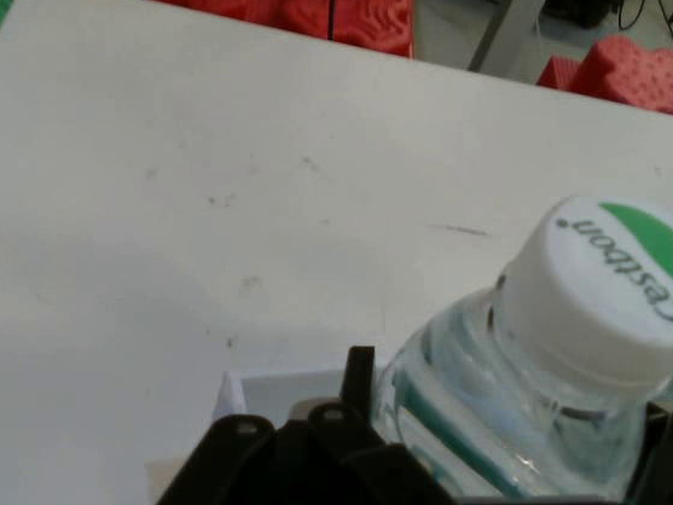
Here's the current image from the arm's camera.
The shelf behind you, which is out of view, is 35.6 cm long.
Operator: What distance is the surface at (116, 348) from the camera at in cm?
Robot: 33.4 cm
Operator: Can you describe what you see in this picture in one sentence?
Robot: A black gripper is holding a clear plastic bottle with a white and green cap over a scuffed white table, with some red objects in the background.
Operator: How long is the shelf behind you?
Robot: 35.6 cm
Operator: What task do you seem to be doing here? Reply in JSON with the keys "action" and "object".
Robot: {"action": "holding", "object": "bottle"}
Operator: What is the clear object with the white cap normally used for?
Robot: It is a bottle, normally used for holding drinking water.
